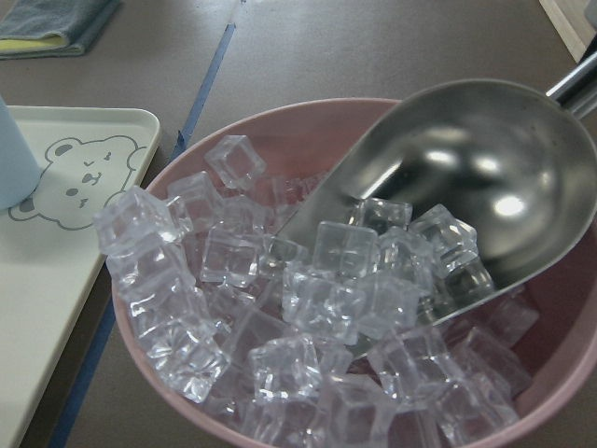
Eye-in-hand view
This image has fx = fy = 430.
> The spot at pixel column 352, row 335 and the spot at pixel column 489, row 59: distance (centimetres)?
Straight line: 37.0 cm.
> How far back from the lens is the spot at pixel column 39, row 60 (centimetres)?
Maybe 47.7 cm.
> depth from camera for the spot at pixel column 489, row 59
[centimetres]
I'd say 42.3 cm.
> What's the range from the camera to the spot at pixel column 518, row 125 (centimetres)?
Depth: 17.9 cm.
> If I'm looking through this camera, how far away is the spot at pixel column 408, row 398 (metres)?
0.161 m.
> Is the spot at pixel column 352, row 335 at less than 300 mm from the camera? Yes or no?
Yes
